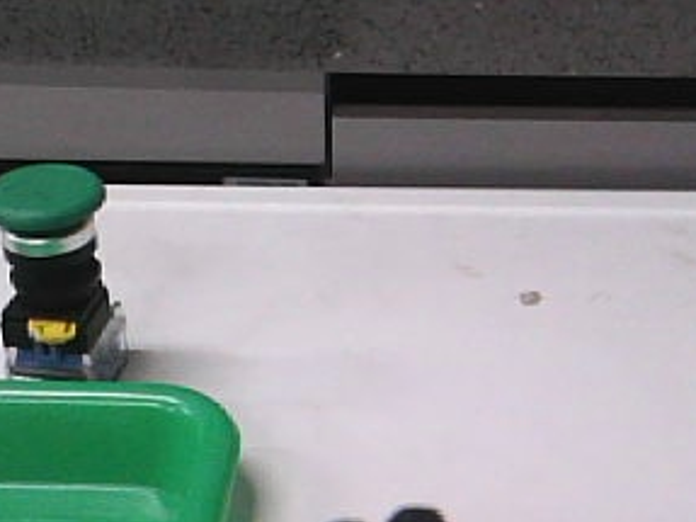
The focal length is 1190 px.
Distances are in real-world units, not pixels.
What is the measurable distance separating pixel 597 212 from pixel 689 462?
6.63 inches

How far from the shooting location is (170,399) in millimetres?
367

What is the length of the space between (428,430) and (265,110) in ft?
0.662

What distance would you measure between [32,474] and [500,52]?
10.17 inches

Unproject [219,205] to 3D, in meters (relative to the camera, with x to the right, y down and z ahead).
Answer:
(-0.058, -0.025, 0.536)

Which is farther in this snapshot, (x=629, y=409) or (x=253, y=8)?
(x=253, y=8)

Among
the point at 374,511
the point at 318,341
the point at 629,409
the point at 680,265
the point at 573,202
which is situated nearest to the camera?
the point at 374,511

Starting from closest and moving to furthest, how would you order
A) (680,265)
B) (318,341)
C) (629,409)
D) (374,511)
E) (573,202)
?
(374,511)
(629,409)
(318,341)
(680,265)
(573,202)

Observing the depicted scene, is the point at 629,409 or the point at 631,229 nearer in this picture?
the point at 629,409

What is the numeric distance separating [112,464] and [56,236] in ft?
0.239

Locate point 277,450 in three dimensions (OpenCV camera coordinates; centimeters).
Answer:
(-2.3, 6.2, 38.8)

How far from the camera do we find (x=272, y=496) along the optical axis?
0.368 meters

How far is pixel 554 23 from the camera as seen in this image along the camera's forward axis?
495 mm

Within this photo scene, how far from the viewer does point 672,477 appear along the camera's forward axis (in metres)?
0.375

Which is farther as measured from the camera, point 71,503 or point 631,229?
point 631,229

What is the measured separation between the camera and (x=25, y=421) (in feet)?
1.212

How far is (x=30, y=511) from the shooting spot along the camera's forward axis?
0.364 m

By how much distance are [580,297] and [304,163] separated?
156 mm

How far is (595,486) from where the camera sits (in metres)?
0.371

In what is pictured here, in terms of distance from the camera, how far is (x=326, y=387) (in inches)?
16.44

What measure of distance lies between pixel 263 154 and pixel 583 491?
0.249 m

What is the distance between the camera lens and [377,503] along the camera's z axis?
0.366 metres

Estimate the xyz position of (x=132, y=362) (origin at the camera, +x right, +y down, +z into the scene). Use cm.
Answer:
(-7.8, 3.7, 43.2)
